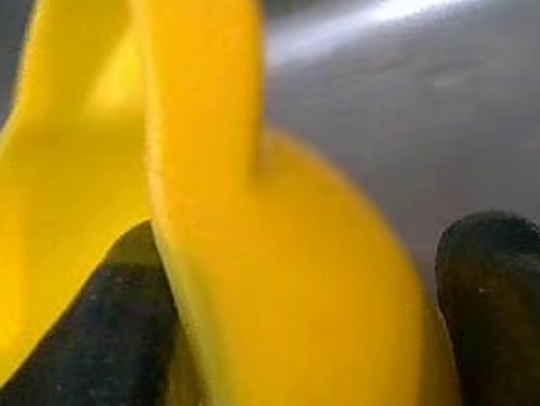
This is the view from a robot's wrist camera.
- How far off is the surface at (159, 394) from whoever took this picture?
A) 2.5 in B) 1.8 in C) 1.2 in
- A
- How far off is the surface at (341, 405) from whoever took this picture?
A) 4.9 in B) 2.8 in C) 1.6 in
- B
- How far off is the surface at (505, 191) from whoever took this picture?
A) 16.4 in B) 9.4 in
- B
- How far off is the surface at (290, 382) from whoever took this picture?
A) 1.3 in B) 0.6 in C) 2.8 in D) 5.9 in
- C
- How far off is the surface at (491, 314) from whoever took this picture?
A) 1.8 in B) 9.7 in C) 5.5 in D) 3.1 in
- D
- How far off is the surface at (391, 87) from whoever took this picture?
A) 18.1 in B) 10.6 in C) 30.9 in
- B
